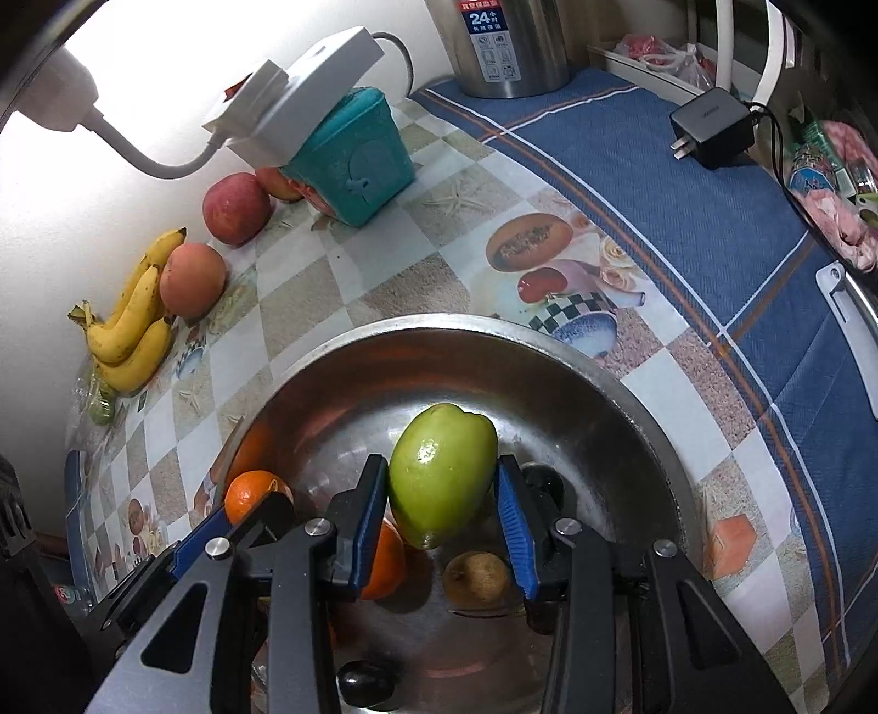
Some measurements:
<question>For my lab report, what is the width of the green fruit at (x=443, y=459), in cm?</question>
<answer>3.5 centimetres</answer>
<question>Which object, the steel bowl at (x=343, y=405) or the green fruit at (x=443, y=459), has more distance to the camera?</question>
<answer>The steel bowl lies farther out.</answer>
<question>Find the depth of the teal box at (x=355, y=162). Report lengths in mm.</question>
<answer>Approximately 185 millimetres.</answer>
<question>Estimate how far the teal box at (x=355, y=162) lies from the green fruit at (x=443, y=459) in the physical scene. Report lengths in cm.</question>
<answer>roughly 19.4 centimetres</answer>
